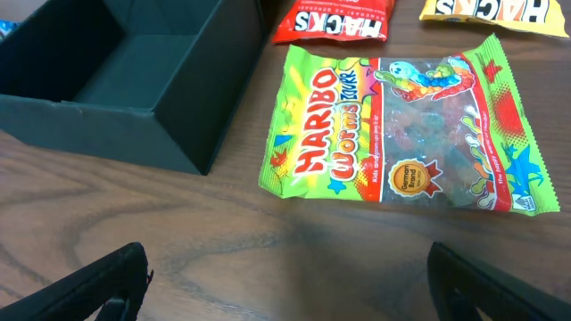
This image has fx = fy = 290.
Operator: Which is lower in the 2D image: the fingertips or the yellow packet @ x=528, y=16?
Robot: the fingertips
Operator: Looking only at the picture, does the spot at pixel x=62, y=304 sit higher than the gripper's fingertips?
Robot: no
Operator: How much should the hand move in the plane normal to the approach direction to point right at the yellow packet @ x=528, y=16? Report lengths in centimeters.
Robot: 21.1 centimeters to the right / 8.0 centimeters up
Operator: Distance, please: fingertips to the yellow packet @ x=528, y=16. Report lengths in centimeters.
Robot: roughly 30.7 centimeters
